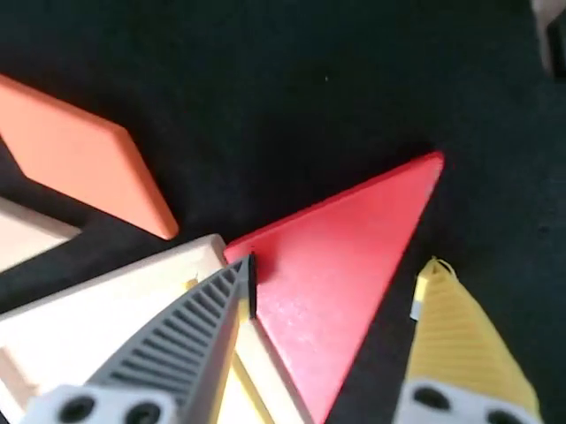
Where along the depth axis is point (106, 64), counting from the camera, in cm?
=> Estimated at 11.7 centimeters.
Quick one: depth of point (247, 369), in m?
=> I'd say 0.138 meters.
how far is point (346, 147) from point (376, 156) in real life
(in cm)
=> That's roughly 0.9 centimeters.
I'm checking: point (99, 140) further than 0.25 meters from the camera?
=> No.
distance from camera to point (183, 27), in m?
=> 0.110 meters, roughly.
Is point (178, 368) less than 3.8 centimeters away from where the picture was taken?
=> No.
